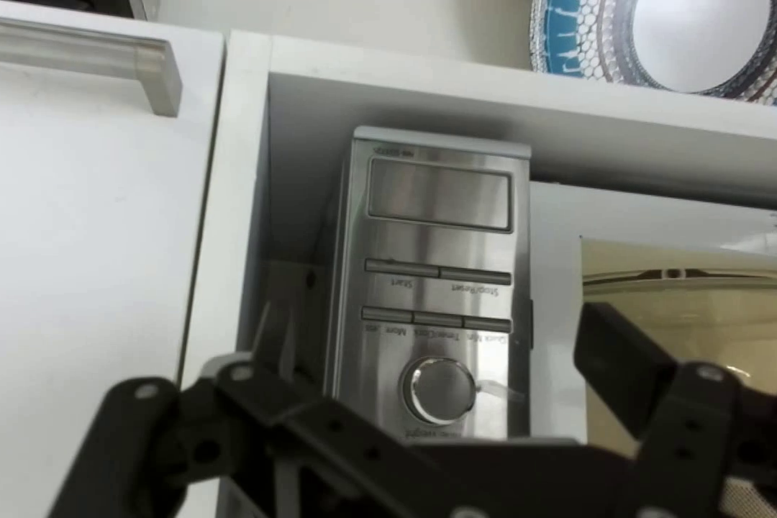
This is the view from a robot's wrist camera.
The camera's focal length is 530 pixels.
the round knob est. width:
0.03 metres
